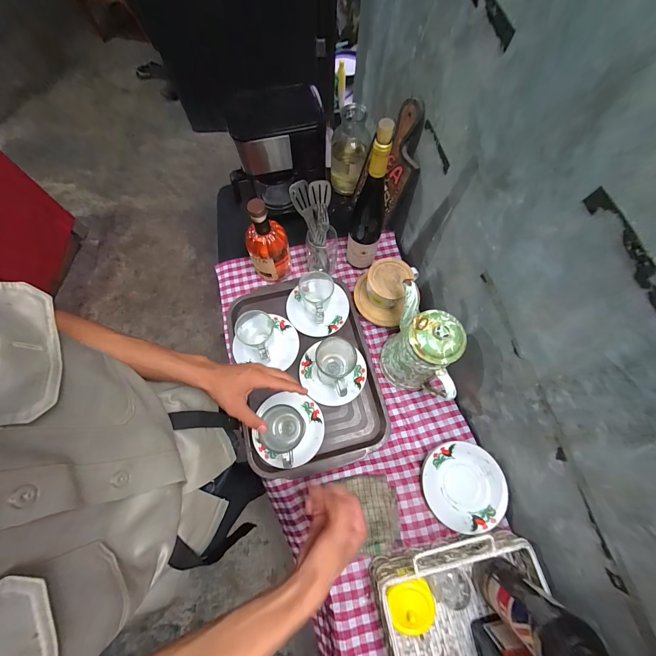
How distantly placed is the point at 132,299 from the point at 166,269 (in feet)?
0.730

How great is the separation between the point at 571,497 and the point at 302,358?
0.490 metres

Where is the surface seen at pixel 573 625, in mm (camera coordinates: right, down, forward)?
(287, 348, 326)

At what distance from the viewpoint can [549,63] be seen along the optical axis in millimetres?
311

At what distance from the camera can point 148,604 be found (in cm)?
34.8

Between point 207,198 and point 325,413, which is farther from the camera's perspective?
point 207,198

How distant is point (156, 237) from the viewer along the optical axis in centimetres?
144.3

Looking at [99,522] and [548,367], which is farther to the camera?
[548,367]

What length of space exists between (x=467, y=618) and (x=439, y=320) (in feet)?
1.646

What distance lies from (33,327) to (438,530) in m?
0.639

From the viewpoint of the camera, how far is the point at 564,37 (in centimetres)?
29.2

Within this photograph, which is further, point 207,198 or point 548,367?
point 207,198

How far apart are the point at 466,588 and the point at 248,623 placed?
13.81 inches

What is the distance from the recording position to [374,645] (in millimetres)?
452

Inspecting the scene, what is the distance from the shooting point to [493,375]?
494 mm

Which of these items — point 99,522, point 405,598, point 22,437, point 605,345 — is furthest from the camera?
point 405,598

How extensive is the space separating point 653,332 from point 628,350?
0.028 metres

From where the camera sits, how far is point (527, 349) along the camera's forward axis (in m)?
0.410

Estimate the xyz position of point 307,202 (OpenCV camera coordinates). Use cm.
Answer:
(-4.2, -25.7, 57.2)

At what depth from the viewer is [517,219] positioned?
0.384 meters

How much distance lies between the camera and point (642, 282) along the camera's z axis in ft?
0.846

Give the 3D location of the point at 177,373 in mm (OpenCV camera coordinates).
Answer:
(-209, 63, 385)

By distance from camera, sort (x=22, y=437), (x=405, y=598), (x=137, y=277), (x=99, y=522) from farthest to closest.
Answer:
(x=137, y=277)
(x=405, y=598)
(x=99, y=522)
(x=22, y=437)
